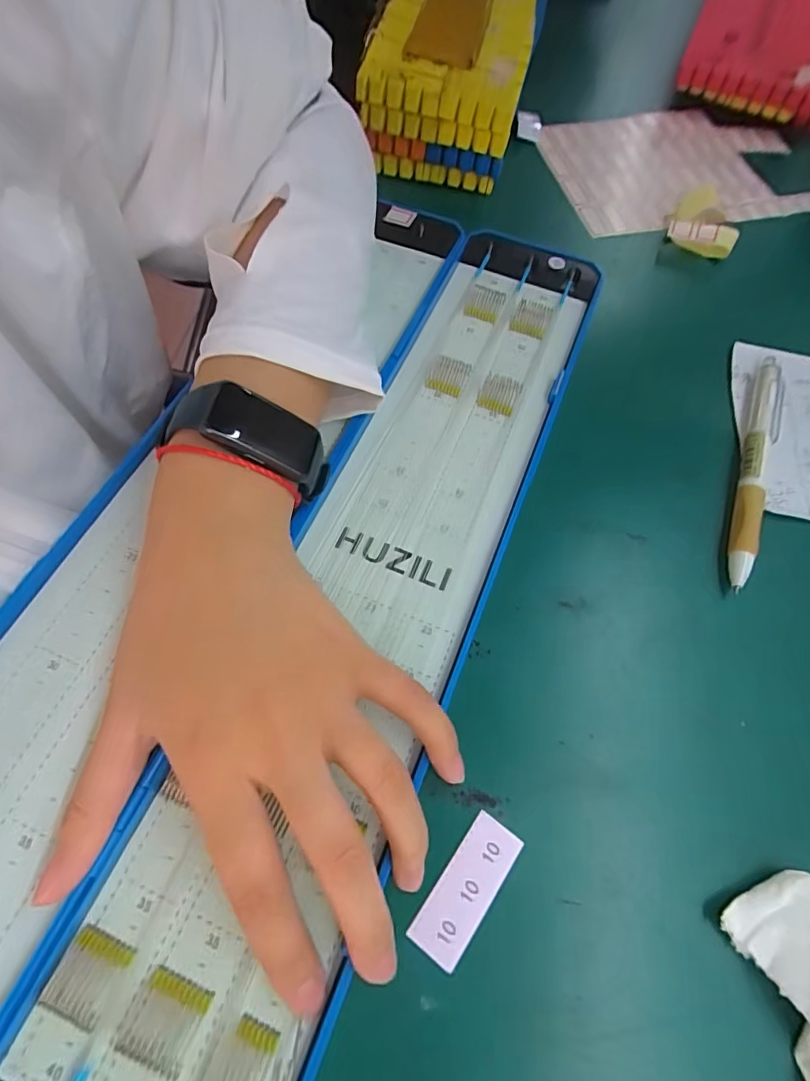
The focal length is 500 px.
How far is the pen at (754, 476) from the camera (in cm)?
24.6
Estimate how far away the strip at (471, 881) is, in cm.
17.2
